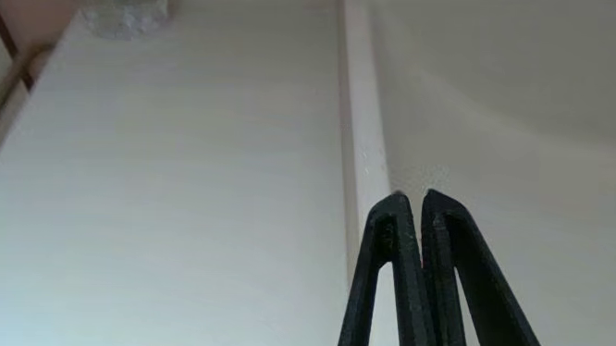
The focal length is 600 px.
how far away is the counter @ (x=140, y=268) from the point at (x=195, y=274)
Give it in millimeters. 30
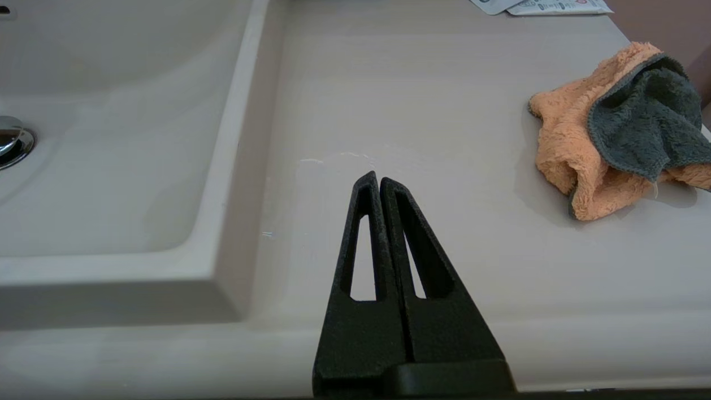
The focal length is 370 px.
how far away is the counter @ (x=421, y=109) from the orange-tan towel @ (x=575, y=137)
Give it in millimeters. 123
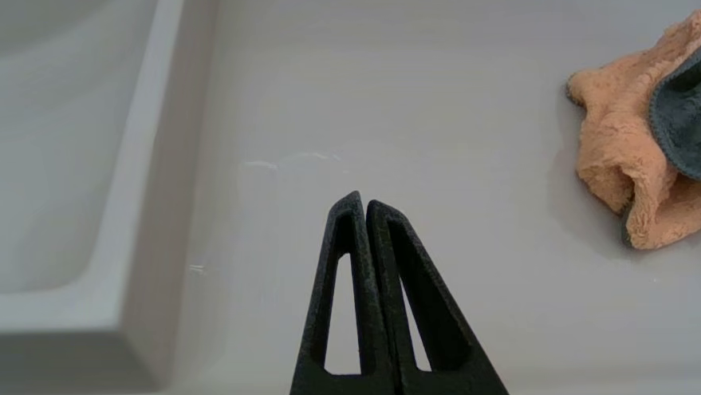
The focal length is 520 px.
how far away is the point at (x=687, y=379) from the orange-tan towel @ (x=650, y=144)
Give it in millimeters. 111
